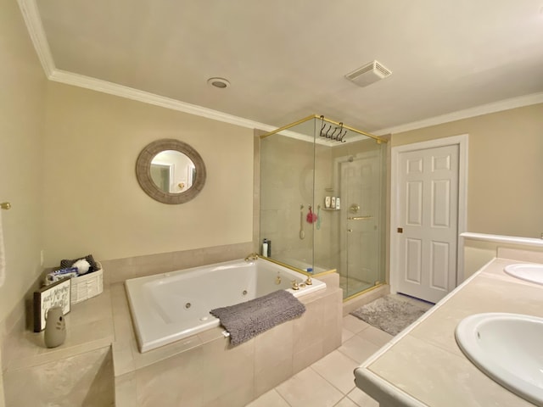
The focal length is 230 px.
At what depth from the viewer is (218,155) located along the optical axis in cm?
268

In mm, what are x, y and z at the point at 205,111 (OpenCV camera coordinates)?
(-735, -1029, 2539)

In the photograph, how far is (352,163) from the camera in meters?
3.31

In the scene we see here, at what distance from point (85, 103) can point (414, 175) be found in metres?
3.71

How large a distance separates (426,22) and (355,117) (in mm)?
1519

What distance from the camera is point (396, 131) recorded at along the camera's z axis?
3160 millimetres

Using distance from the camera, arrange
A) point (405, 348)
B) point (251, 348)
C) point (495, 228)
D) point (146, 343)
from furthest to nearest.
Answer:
point (495, 228)
point (251, 348)
point (146, 343)
point (405, 348)

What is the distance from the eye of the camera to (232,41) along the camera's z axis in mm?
1482

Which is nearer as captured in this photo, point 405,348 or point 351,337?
point 405,348

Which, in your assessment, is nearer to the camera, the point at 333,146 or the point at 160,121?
the point at 160,121

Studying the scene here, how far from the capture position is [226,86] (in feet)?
6.64

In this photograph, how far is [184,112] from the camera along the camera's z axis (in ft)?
7.95

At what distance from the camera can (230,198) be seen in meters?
2.78

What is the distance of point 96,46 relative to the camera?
1529mm

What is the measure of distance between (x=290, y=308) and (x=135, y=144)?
2023 millimetres

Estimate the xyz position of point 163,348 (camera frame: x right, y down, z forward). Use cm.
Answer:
(-60, 80, 125)

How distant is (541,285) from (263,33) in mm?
2122

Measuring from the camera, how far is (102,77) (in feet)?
6.27

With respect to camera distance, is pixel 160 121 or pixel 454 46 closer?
pixel 454 46

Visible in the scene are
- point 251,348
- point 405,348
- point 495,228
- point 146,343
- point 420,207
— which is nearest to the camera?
point 405,348

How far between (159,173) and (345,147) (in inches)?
95.7

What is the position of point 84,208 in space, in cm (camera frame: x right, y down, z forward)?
(-160, 4, 195)

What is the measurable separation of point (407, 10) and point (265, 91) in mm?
1191
